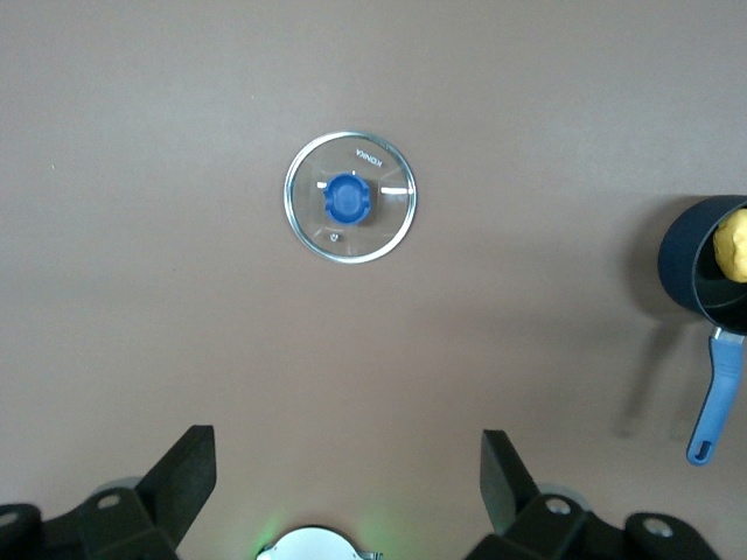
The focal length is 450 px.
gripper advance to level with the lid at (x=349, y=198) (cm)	39.2
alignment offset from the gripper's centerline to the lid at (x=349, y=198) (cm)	2.4 left; 13.2 up
